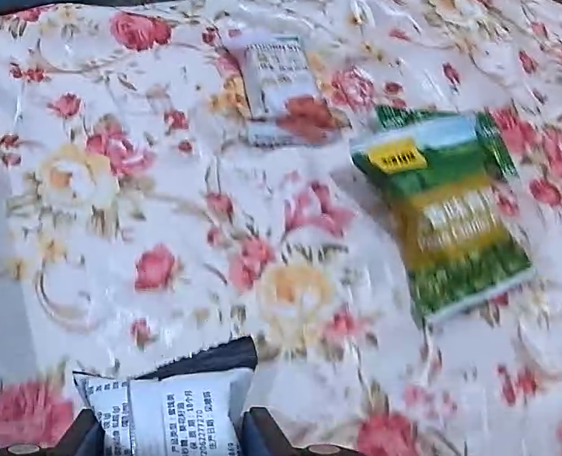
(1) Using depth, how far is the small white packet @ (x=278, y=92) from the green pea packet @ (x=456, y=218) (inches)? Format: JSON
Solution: {"estimate_in": 3.2}
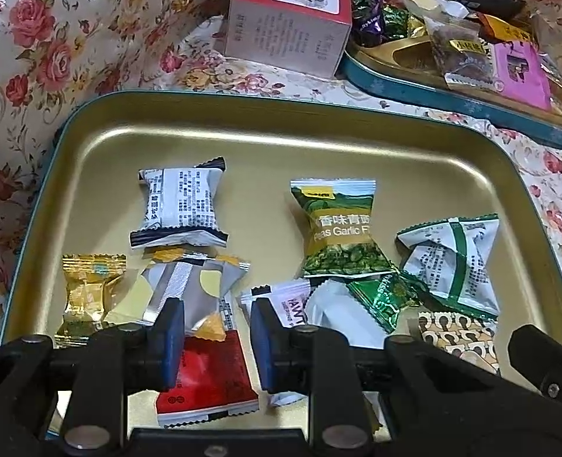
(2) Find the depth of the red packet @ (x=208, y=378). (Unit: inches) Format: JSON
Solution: {"estimate_in": 7.7}
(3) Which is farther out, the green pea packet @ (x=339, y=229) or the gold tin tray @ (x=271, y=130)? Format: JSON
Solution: {"estimate": "gold tin tray"}
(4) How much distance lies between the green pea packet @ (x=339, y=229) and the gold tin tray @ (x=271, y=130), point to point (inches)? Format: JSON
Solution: {"estimate_in": 3.7}
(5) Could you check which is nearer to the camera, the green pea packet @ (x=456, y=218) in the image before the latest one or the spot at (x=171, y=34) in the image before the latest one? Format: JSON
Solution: {"estimate": "green pea packet @ (x=456, y=218) in the image before the latest one"}
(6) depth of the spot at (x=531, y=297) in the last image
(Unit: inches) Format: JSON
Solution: {"estimate_in": 10.2}
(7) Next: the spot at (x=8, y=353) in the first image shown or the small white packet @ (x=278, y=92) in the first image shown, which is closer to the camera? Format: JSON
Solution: {"estimate": "spot at (x=8, y=353) in the first image shown"}
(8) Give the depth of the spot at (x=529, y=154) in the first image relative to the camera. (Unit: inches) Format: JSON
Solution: {"estimate_in": 9.7}
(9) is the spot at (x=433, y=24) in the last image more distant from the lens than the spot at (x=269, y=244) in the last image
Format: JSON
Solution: {"estimate": true}
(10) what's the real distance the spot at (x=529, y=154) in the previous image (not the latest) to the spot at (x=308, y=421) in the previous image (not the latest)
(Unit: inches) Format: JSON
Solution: {"estimate_in": 6.3}
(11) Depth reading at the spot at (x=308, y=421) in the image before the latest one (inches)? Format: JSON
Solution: {"estimate_in": 6.6}
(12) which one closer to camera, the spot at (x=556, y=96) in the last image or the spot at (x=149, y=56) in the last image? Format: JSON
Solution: {"estimate": "spot at (x=149, y=56) in the last image"}
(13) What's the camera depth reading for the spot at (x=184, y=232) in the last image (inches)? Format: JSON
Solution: {"estimate_in": 9.0}
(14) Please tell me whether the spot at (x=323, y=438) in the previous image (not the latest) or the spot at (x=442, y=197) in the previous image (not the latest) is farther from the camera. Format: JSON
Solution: {"estimate": "spot at (x=442, y=197) in the previous image (not the latest)"}
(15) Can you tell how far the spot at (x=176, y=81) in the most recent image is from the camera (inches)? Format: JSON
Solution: {"estimate_in": 13.1}
